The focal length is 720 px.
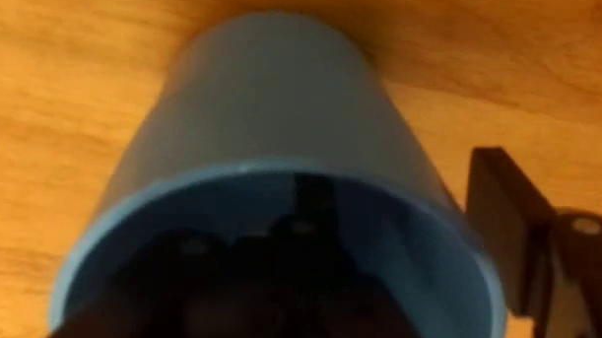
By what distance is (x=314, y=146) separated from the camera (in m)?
0.116

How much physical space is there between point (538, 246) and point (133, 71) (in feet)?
0.370

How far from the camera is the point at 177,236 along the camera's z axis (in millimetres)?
119

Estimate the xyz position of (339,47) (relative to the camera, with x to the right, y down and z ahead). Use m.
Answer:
(0.009, -0.029, 0.173)

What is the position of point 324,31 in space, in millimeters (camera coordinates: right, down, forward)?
(6, -35, 182)

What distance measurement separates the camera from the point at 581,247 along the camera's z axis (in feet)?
0.406

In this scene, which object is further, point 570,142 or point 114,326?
point 570,142

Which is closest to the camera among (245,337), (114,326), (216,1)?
(114,326)

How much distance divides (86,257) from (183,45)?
85 mm

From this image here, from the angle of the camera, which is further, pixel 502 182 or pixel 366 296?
pixel 502 182

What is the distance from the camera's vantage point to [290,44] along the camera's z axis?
0.160 metres

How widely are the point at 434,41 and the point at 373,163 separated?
8.6 centimetres

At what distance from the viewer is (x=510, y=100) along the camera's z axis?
203 mm

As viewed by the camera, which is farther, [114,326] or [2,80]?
[2,80]

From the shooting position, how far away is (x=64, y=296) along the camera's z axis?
4.67 inches

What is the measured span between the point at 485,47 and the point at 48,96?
11.9 centimetres

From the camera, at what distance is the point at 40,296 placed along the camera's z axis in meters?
0.239

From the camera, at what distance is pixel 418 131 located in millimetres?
208

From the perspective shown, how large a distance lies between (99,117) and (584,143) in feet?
0.458

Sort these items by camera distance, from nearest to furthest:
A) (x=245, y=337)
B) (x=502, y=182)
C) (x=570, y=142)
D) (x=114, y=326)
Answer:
(x=114, y=326)
(x=245, y=337)
(x=502, y=182)
(x=570, y=142)

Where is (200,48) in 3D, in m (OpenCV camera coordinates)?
(-0.024, -0.029, 0.172)

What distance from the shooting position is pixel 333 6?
0.184 m

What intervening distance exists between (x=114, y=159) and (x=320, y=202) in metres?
0.091
